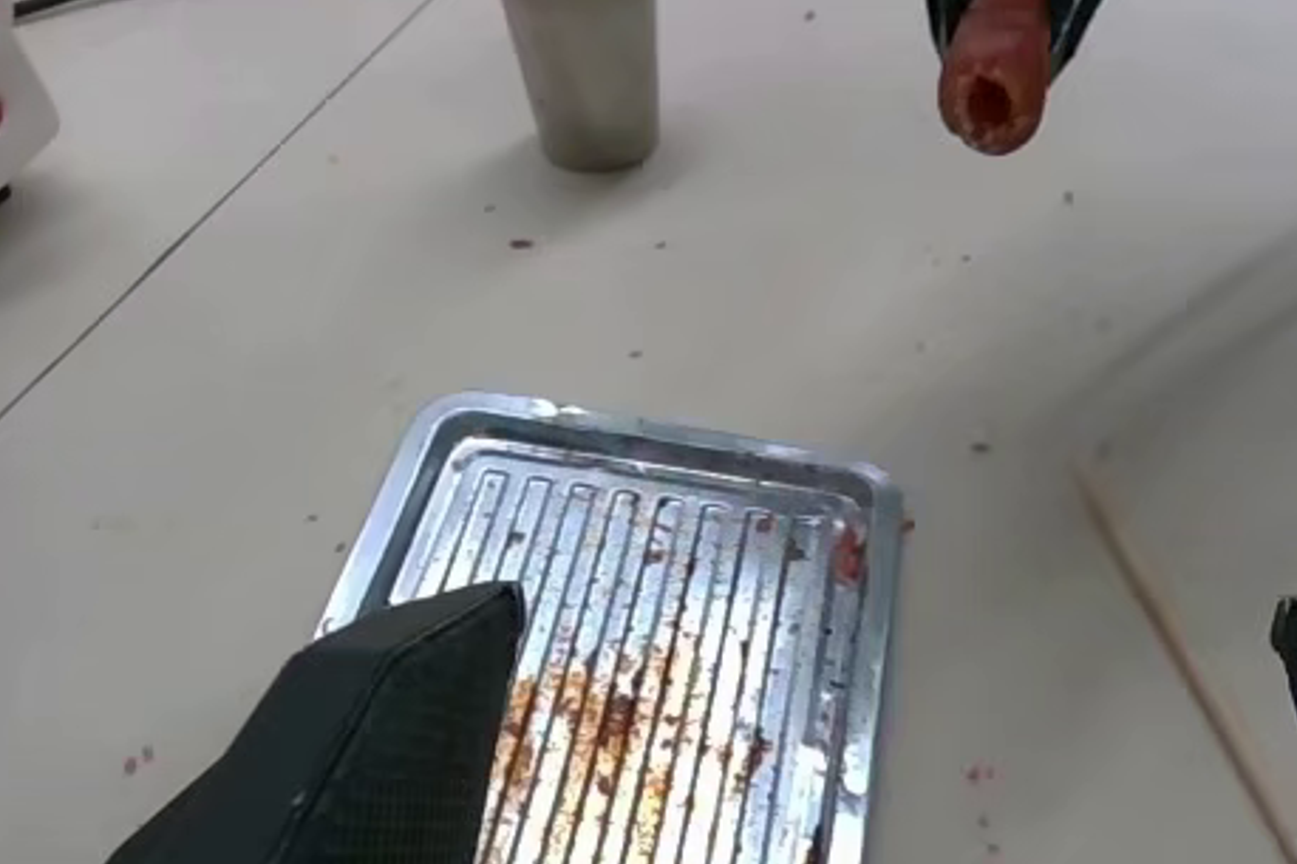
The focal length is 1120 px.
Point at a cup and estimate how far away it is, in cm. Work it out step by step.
Position in the image: (576, 21)
Edge pixels: (507, 23), (654, 21)
Size in the image = sqrt((654 - 507)**2 + (23 - 21)**2) = 147 px
Real size ~ 5.0 cm
Depth = focal length * real size / size in the image = 1120 * 5.0 / 147 = 38.1 cm
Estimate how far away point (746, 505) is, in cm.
31.7
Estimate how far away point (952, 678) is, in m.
0.290
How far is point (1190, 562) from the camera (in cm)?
31.3
